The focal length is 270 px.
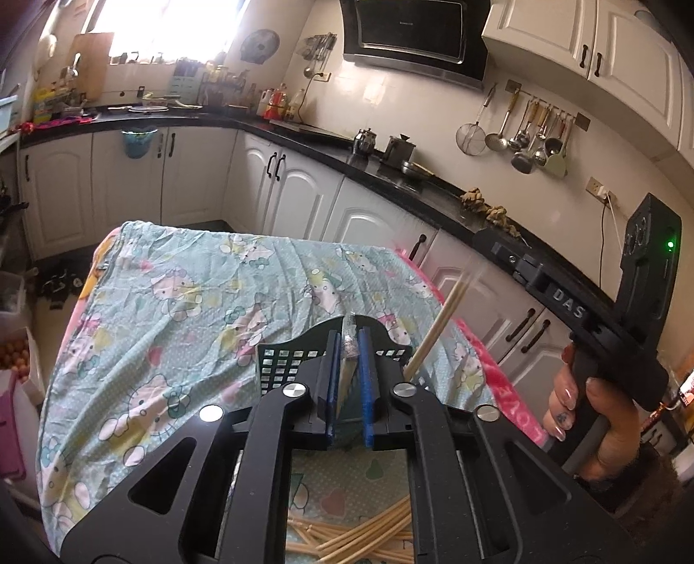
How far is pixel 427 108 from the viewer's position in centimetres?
113.0

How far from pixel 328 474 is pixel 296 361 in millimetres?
145

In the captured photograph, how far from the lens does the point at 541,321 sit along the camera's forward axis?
588 mm

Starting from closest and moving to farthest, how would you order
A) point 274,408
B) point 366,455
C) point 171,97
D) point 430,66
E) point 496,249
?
point 274,408 < point 496,249 < point 366,455 < point 430,66 < point 171,97

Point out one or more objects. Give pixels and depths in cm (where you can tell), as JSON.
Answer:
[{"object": "cloth-covered table", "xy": [182, 303], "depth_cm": 36.4}, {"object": "pale chopstick", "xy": [346, 373]}, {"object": "black mesh basket", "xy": [277, 368]}]

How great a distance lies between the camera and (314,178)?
99.1cm

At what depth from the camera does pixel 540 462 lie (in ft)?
0.129

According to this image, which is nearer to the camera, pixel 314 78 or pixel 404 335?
pixel 404 335

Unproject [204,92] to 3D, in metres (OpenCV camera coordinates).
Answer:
(-0.941, -1.213, 1.269)

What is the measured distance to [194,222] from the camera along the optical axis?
139.1 cm

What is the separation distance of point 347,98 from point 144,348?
167.0 centimetres

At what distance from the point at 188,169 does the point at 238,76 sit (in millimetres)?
854

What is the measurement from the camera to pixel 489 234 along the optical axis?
0.582ft

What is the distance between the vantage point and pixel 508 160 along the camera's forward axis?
0.970 metres

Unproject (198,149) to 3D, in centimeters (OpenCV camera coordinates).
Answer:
(-77.3, -66.2, 113.2)

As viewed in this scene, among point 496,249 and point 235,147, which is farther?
point 235,147

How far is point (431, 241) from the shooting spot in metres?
0.761

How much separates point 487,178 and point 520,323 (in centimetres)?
74.0
